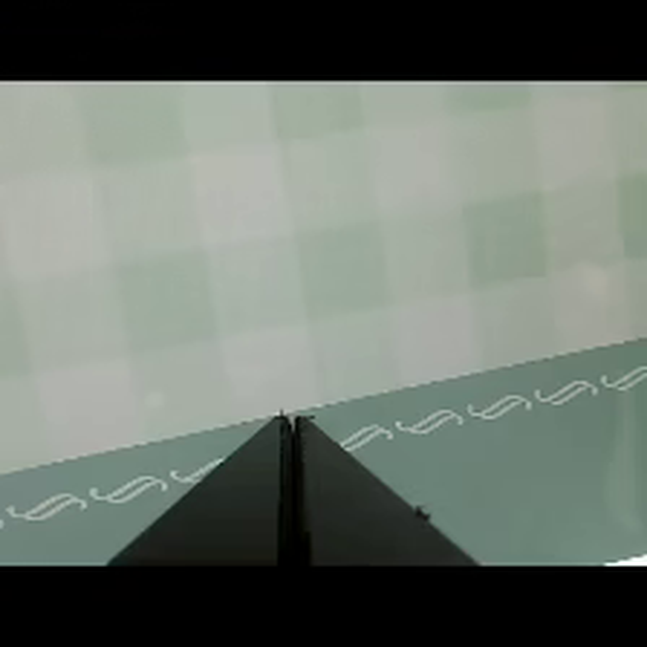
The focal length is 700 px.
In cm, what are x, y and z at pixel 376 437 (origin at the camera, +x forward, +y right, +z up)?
(31.8, 3.4, -4.7)

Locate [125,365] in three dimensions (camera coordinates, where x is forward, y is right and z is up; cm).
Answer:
(29.2, -7.4, -1.3)

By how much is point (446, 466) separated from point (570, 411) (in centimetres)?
6.7

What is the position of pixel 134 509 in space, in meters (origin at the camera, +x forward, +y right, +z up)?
(0.302, -0.073, -0.076)

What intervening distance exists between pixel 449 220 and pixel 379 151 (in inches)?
1.72

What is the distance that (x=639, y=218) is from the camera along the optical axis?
324 millimetres

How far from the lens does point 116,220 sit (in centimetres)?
28.2

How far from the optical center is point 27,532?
295 mm

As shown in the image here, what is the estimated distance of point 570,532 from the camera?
343 mm

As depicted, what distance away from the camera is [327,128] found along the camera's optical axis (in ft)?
0.955

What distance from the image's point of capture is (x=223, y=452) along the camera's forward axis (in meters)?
0.306

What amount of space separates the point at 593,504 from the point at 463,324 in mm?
116

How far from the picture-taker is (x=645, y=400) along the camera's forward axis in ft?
1.115

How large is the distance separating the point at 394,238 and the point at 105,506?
0.563ft

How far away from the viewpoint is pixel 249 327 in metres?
0.299

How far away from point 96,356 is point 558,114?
228 mm

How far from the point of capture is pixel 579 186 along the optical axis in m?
0.316

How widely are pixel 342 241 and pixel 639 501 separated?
0.661 ft
